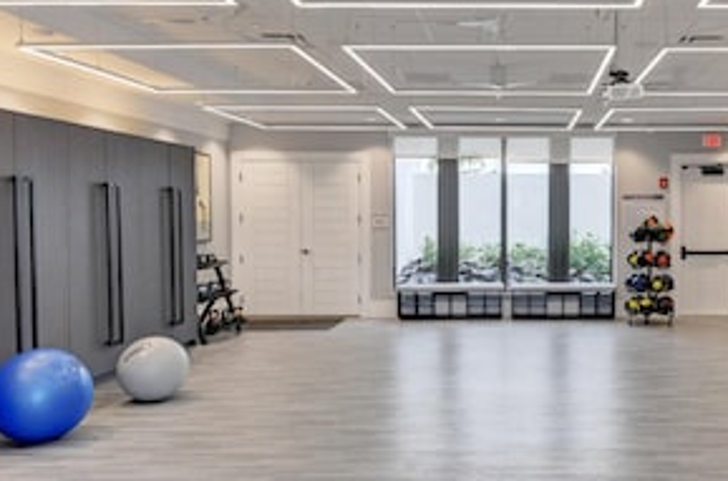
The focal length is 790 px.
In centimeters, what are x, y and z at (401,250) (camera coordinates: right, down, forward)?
(68, 16, 1313)

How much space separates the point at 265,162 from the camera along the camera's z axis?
13357mm

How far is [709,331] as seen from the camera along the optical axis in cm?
1038

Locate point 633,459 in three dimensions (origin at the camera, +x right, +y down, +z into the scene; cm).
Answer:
(172, 141, 483)

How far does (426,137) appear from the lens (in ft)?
42.4

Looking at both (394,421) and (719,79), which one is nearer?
(394,421)

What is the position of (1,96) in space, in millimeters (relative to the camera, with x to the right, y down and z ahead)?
(-3308, -1361, 8386)

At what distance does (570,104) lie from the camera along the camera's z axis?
33.1ft

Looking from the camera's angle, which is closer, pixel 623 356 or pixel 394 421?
pixel 394 421

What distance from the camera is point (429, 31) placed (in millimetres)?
7752

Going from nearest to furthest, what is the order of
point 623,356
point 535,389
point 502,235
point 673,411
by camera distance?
point 673,411, point 535,389, point 623,356, point 502,235

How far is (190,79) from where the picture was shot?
33.0ft

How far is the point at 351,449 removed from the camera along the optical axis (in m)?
5.51

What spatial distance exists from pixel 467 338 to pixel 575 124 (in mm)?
3955

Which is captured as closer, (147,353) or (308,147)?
(147,353)

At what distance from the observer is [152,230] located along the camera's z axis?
932 cm

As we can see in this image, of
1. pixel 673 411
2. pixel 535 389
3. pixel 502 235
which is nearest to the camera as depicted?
pixel 673 411

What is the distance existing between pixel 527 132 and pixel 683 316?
3.90 metres

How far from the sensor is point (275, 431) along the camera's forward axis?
6.12 m

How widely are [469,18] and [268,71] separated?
13.1 ft

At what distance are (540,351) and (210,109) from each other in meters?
5.79

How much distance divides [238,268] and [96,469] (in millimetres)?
8141

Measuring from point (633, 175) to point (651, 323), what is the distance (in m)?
2.51
